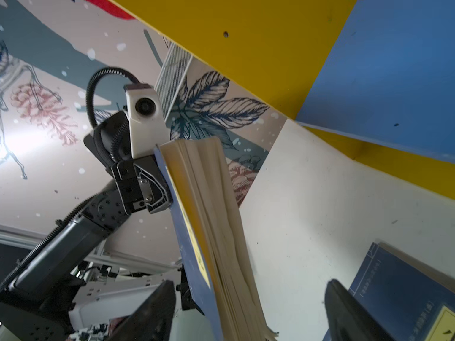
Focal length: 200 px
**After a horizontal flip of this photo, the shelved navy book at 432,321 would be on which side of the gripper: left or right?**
Left

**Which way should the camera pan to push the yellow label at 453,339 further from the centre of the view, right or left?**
Left

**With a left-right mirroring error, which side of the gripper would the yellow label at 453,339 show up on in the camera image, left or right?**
Left

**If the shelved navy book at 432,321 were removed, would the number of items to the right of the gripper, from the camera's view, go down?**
Yes

